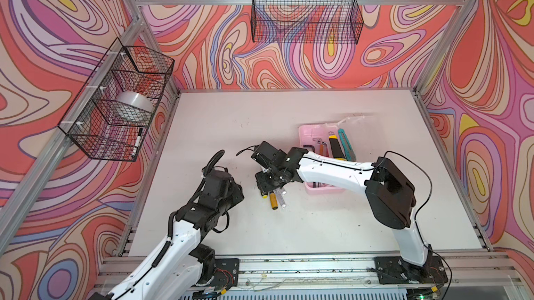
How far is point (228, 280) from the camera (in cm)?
72.6
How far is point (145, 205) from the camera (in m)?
0.885
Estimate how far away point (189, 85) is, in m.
1.257
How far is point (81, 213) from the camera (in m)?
0.698
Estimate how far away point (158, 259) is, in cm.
48.1
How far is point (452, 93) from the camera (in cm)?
102.9
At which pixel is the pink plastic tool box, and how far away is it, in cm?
(319, 139), 103.0 cm
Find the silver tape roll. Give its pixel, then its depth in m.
(134, 102), 0.745 m
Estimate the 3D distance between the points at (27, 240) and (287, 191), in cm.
66.3
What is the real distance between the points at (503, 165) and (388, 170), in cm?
52.9
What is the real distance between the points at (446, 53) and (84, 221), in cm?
141.1
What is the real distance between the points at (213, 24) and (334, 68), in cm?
56.8
